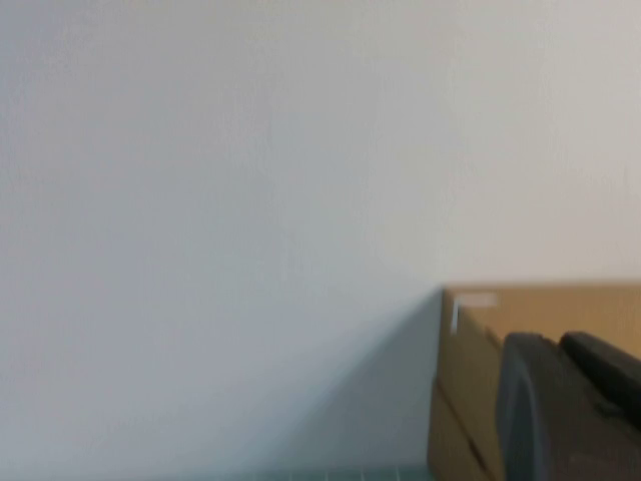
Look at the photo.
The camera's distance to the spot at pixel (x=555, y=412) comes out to 8.5 centimeters.
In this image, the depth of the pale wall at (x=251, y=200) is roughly 53.2 centimeters.
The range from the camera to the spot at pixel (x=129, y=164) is 51.2 centimeters.
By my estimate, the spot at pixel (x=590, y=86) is 52.8 centimeters from the camera.
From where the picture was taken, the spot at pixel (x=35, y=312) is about 55.1 centimeters away.
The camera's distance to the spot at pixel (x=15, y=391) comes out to 57.9 centimeters.
